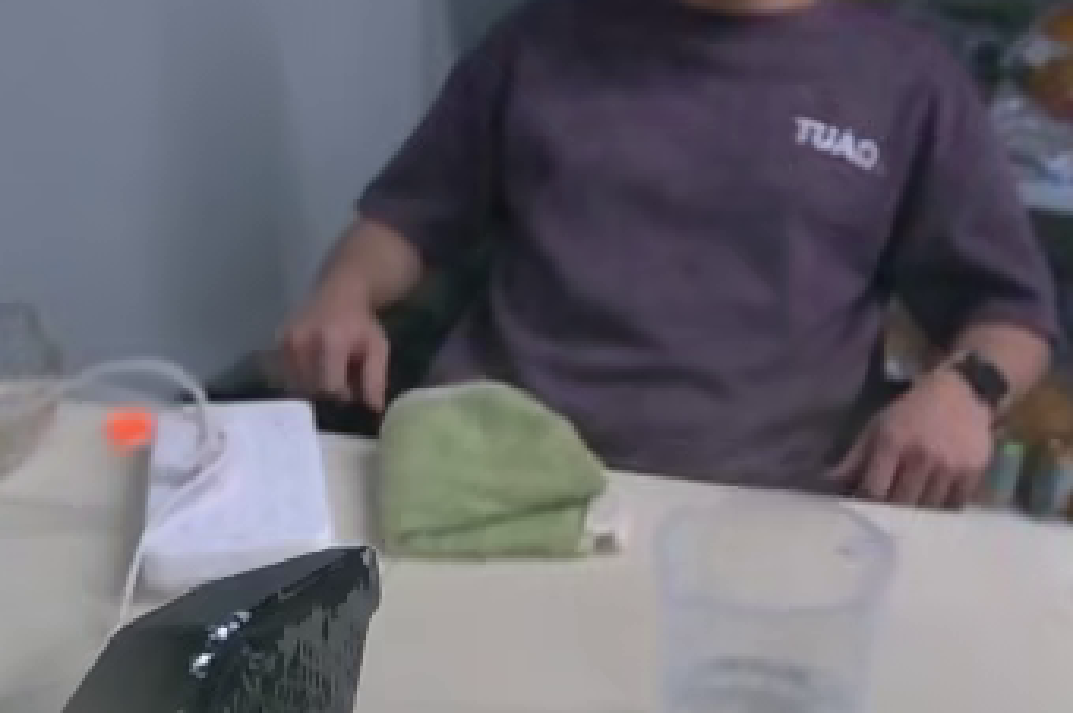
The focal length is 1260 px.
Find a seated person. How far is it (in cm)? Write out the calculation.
Pixel: (740, 206)
Edge pixels: (502, 19), (1056, 335)
Apparent size = sqrt((1056 - 502)^2 + (335 - 19)^2) = 638 px
True size: about 54.1 cm
Distance from the camera = focal length * true size / apparent size = 1260 * 54.1 / 638 = 106.8 cm
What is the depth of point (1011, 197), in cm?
104.4
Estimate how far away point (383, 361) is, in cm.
104.4
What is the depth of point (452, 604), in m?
0.612
